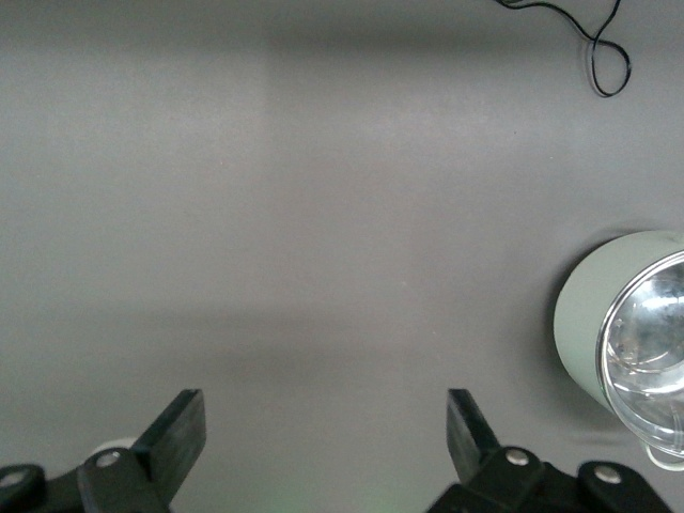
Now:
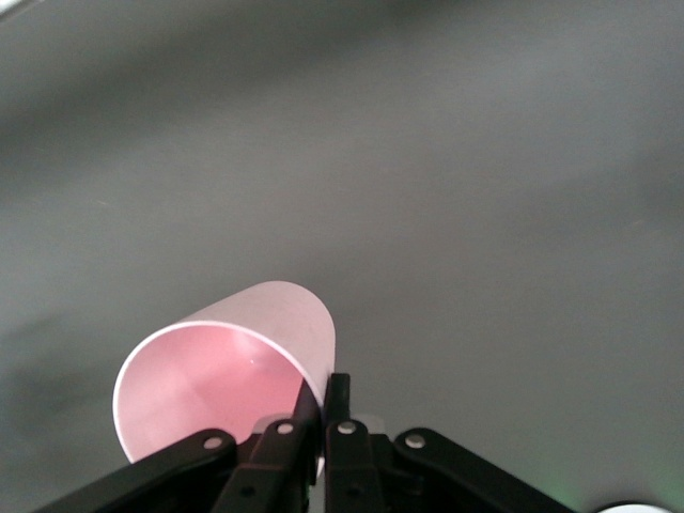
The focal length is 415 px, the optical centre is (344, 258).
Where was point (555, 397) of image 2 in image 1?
[298, 416]
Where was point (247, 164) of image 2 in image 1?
[106, 111]
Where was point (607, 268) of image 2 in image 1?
[368, 315]
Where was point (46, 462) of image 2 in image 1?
out of view
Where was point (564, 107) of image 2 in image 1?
[370, 171]
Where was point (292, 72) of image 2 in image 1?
[171, 53]
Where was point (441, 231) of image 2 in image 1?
[247, 233]
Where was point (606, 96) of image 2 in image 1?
[401, 175]
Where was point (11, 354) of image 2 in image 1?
out of view
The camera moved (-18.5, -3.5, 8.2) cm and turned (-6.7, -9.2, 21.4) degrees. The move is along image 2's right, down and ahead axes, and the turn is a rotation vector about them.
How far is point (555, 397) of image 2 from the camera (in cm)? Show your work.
Match in image 1: (298, 416)
Lens distortion: small
Corrected for the turn = (298, 416) rotated by (6.7, 9.2, -21.4) degrees = (414, 358)
Shift in x = 414 − 555 = -141 px
Pixels from centre = 414 − 344 = 70 px
Depth = (focal length × move right − pixels from centre × move ahead) / shift = (415 × (-18.5) − 70 × 8.2) / (-141) = (-7677.5 − 574) / (-141) = -8251.5 / (-141) = 58.5 cm
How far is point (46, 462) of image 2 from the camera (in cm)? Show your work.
Match in image 1: out of view, so can't triangulate
Depth ≈ 73.4 cm
